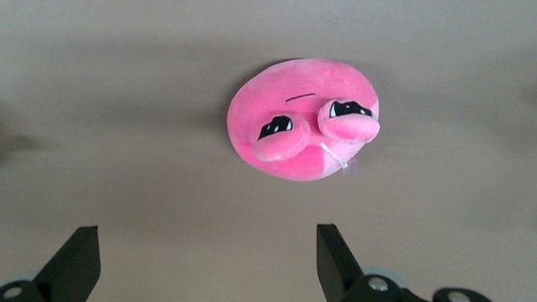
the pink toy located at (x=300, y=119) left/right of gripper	right
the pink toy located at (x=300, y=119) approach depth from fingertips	0.212m
